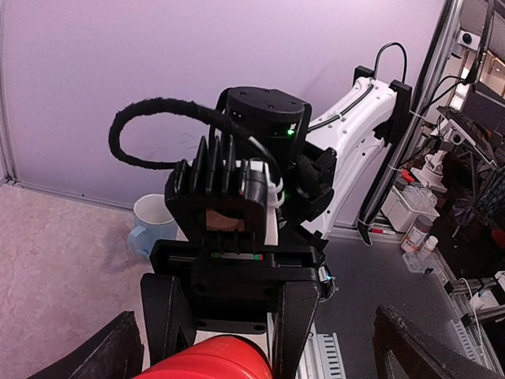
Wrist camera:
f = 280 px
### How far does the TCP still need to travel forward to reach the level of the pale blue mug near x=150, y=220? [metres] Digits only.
0.338

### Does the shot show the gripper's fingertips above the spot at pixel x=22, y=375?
yes

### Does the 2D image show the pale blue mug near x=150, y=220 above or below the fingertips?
above

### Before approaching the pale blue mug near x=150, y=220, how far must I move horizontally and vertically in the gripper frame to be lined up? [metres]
left by 0.182, then down by 0.169

